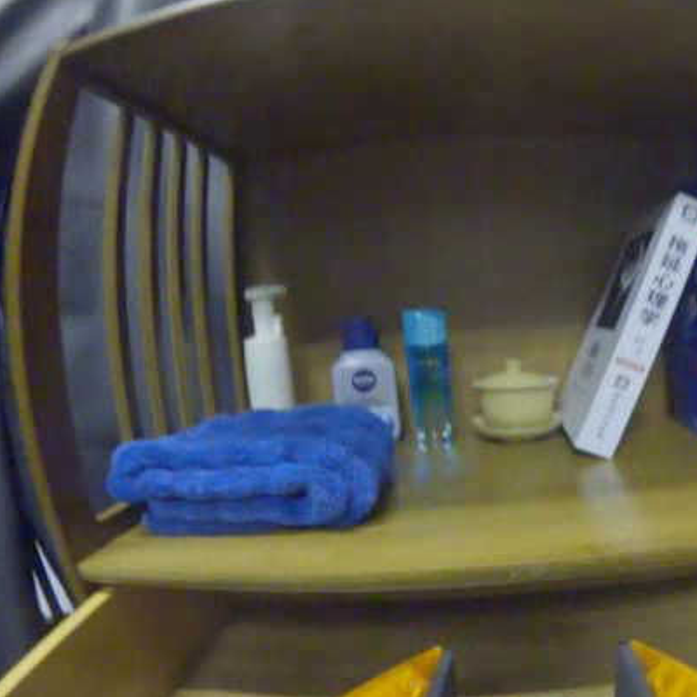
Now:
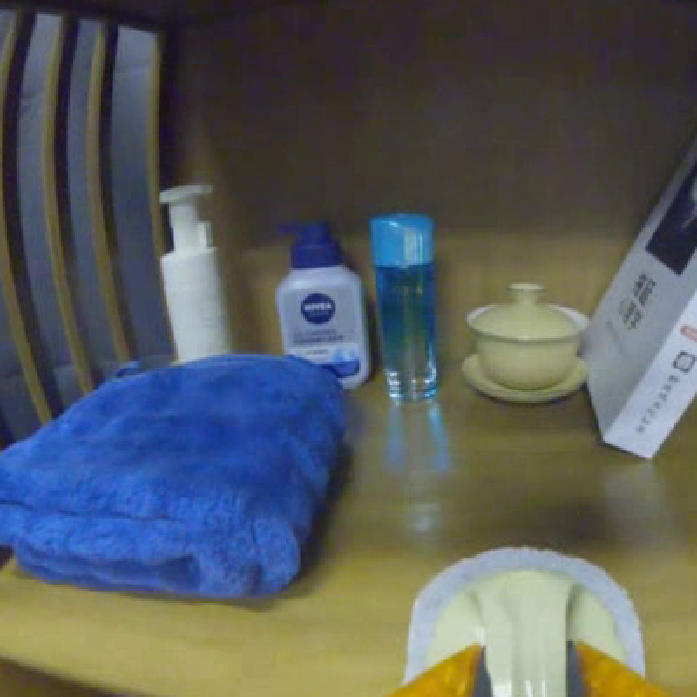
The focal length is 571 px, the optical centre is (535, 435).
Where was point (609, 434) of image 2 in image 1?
[577, 443]
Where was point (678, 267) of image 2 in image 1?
[612, 326]
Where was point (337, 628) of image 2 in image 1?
[403, 537]
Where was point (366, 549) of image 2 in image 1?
[415, 507]
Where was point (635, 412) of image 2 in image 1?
[593, 423]
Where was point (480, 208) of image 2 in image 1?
[479, 308]
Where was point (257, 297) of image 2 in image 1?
[313, 381]
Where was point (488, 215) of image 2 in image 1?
[481, 314]
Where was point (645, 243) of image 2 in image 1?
[595, 321]
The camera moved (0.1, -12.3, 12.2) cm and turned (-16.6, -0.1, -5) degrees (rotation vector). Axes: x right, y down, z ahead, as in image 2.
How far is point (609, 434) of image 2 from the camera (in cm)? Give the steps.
In image 1: (577, 443)
Lens distortion: small
Corrected for the turn = (577, 443) rotated by (16.6, 0.1, 5) degrees = (586, 278)
Disparity in y = 278 − 434 = -156 px
Pixels from centre = 278 − 435 = -157 px
Depth = (focal length × move down − pixels from centre × move ahead) ÷ disparity = (571 × (-12.3) − (-157) × 12.2) ÷ (-156) = (-7023.3 − (-1915.4)) ÷ (-156) = -5107.9 ÷ (-156) = 32.7 cm
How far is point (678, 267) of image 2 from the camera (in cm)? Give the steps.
In image 1: (612, 326)
Lens distortion: too large to triangulate
Depth by eye ≈ 31.1 cm
